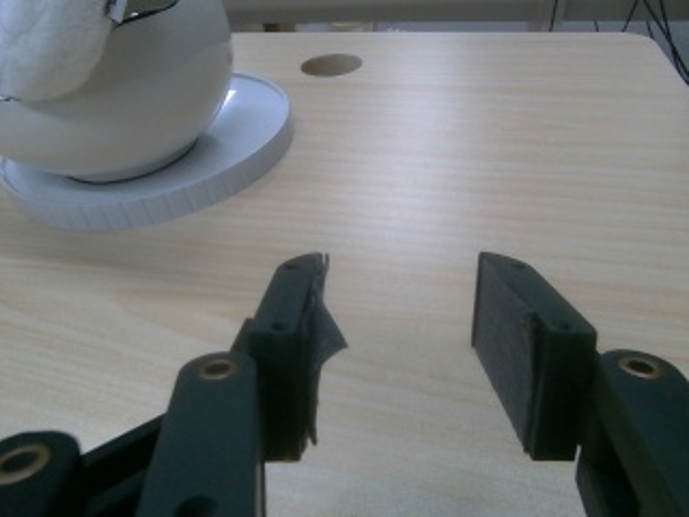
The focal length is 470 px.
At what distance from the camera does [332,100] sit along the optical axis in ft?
1.049

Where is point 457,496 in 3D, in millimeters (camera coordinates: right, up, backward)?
(30, -63, -124)

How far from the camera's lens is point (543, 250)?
0.189 meters

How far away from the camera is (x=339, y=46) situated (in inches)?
15.90

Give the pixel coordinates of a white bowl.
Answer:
(104, 110)

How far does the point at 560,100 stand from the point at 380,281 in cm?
19.0

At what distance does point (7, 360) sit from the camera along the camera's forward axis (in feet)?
0.581

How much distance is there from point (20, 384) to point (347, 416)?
0.390 ft

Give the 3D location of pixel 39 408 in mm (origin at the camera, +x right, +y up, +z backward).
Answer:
(-103, -51, -160)

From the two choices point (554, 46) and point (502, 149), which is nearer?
point (502, 149)

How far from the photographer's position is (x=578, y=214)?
203 mm

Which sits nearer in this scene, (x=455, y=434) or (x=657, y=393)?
(x=657, y=393)

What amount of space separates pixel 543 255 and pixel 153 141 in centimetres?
17.8

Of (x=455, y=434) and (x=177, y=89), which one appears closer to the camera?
(x=455, y=434)

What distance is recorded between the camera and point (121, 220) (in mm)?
231

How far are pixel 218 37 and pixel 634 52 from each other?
298 mm

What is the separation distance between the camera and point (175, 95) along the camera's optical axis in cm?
20.4

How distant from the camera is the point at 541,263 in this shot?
183mm
